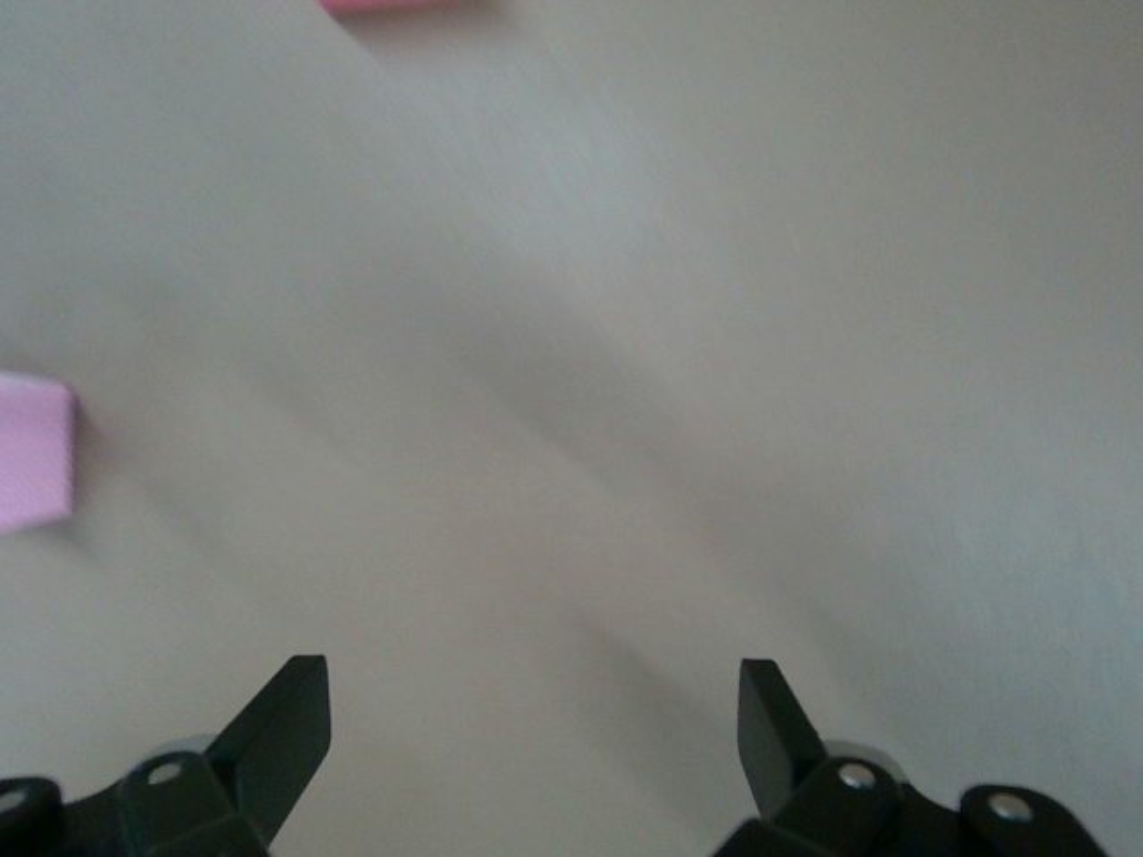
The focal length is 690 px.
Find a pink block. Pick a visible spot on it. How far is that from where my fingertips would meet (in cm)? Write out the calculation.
Where the fingertips would meet: at (533, 697), depth ≈ 16.4 cm
Pink block: at (38, 406), depth ≈ 29.6 cm
Forward = object depth - fingertip depth = 29.6 - 16.4 = 13.2 cm
Right of the fingertips ≈ -22.3 cm
Down from the fingertips ≈ -7.5 cm
Distance = √(forward² + right² + down²) = √(13.2² + (-22.3)² + (-7.5)²) = 27.0 cm
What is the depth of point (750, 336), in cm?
24.1
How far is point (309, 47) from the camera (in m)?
0.263
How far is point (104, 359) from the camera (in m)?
0.300
